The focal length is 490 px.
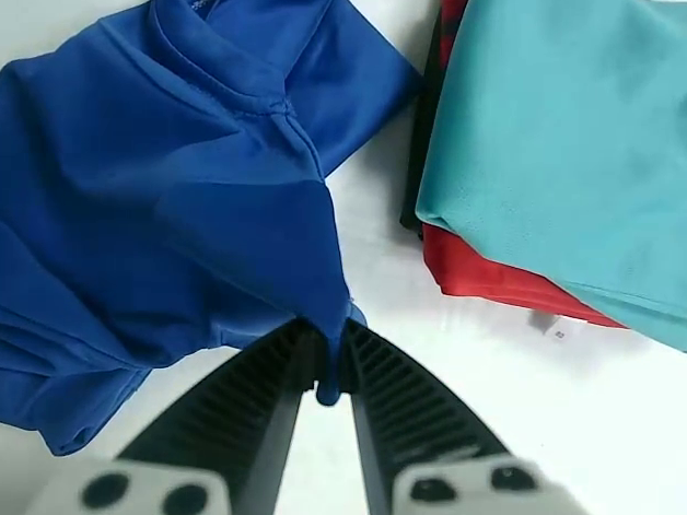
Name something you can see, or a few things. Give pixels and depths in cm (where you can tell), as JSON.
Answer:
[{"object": "blue shirt", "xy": [159, 214]}, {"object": "red shirt", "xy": [486, 274], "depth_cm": 21.7}, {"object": "teal shirt", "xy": [562, 139], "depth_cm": 20.0}]

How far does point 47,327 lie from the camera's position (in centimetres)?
20.4

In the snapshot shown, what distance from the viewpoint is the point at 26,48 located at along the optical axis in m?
0.240

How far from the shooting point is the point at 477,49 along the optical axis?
204mm

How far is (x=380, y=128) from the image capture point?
24.2cm

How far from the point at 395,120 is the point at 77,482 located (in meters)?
0.217

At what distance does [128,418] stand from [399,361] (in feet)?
0.593

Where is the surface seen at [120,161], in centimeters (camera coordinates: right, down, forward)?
(-9.2, -4.0, 20.6)

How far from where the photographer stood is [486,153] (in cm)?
19.4

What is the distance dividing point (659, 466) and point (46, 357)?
30.9cm

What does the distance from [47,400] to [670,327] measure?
0.268 meters

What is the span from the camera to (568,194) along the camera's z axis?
197 millimetres

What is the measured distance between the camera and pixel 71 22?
24.1cm

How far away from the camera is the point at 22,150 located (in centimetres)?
20.6

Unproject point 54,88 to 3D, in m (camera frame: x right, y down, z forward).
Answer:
(-0.119, -0.070, 0.206)

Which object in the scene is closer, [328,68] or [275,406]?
[275,406]

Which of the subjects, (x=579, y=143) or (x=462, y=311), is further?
(x=462, y=311)
